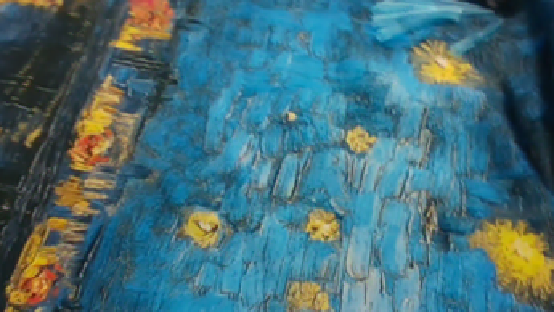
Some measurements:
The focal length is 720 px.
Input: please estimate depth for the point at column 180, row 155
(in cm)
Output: Approximately 45.4 centimeters
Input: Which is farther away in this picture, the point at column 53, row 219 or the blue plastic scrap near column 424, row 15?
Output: The blue plastic scrap near column 424, row 15
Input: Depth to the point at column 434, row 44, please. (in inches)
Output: Approximately 22.3 inches
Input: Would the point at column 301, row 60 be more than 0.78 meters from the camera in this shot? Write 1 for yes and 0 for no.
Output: 0
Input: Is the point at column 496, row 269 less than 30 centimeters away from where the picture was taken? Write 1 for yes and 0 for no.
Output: 0
